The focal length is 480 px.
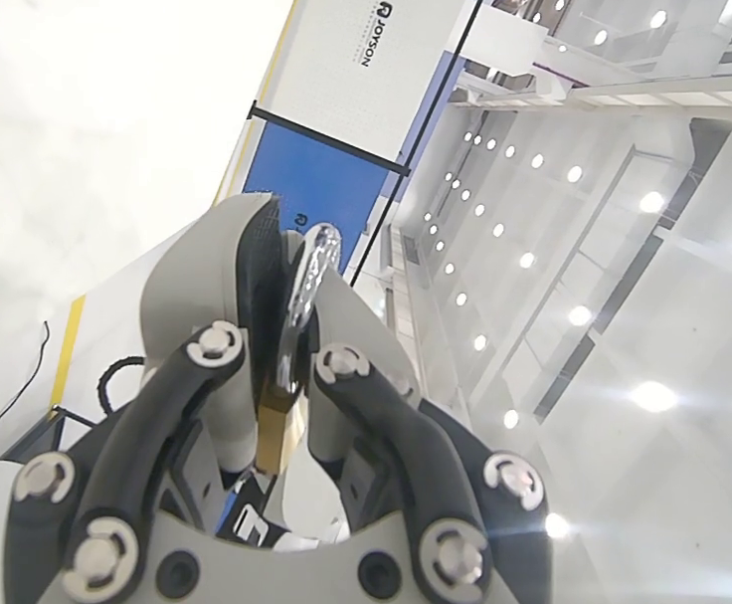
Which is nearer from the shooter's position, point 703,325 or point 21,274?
point 21,274

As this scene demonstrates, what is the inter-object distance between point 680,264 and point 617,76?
2462mm

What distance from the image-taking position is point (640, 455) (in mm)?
4667

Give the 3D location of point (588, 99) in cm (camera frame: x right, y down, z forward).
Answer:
(269.2, -245.2, 589.3)

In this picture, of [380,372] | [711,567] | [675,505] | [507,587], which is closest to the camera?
[507,587]

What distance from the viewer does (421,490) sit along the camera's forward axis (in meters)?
0.076

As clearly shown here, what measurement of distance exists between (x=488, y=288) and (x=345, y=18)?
16.887 feet

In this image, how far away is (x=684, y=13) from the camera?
4955mm

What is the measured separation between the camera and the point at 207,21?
15.46 inches

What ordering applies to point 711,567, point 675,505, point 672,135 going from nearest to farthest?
point 711,567 < point 675,505 < point 672,135

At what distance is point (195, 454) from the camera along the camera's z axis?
8.5cm

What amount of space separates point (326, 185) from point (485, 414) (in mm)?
4419

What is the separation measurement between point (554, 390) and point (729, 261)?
2.209 m

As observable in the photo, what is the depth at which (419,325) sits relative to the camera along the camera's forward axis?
778.5 cm

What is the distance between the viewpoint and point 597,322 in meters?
5.618

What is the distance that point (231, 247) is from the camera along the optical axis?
0.337ft

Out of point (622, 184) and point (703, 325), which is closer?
point (703, 325)

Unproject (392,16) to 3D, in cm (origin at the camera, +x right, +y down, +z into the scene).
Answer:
(17.6, -172.6, 274.9)

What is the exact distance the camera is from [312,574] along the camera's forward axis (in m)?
0.066

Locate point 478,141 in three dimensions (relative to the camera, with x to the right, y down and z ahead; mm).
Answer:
(1770, -2507, 7544)

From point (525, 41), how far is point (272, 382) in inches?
252.00

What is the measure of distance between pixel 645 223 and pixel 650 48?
77.71 inches
